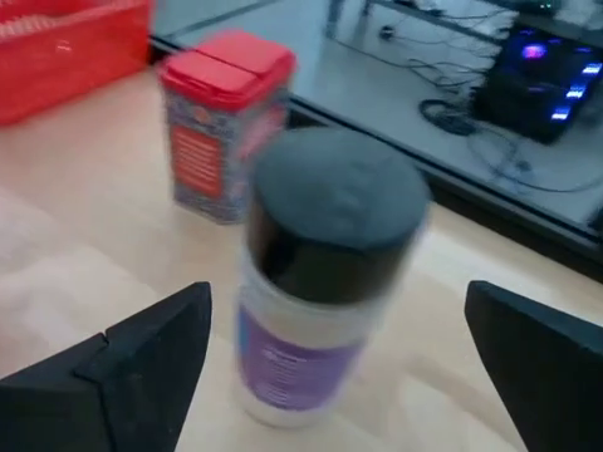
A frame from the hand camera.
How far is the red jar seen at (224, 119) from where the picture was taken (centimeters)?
18.2 centimetres.
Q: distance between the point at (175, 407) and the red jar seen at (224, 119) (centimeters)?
13.0 centimetres.
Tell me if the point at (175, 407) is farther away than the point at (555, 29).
Nope.
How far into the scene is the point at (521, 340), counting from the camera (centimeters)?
8.3 centimetres.
